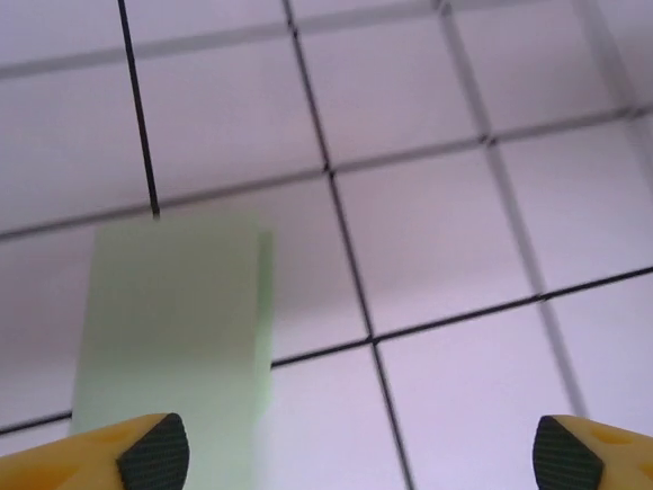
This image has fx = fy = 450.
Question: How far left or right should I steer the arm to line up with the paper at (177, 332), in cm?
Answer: 9.5 cm to the left

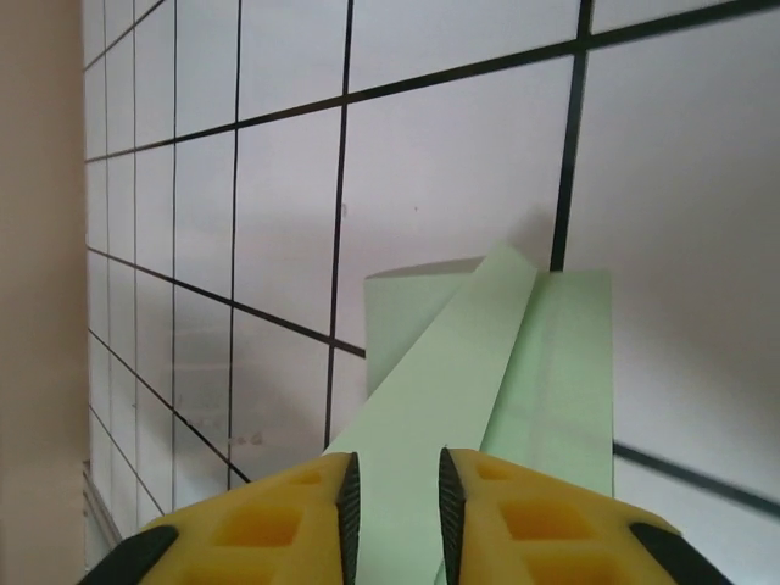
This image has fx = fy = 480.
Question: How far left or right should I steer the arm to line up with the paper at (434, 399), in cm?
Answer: 1.2 cm to the right

